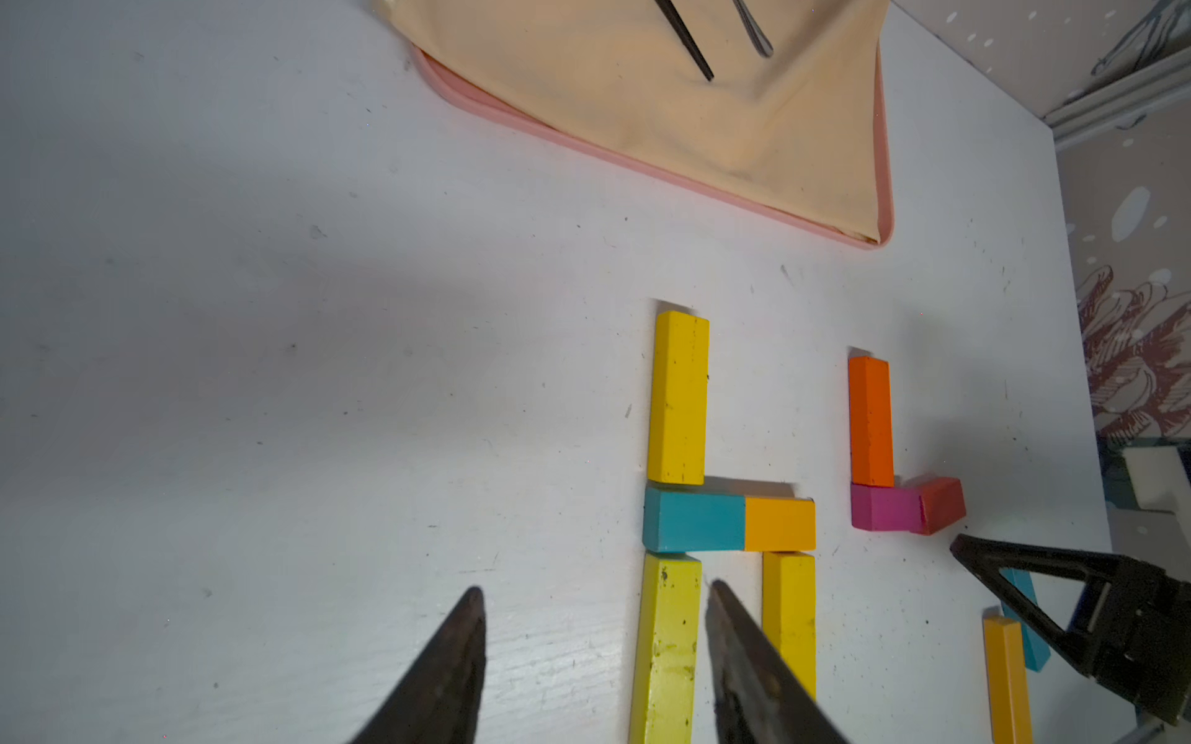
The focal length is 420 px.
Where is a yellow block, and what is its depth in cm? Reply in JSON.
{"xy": [684, 332], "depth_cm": 24.1}
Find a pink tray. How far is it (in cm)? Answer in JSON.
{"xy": [461, 94], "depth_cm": 20.5}
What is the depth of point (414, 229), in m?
0.20
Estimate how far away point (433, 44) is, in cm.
19.1
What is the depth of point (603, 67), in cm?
24.8
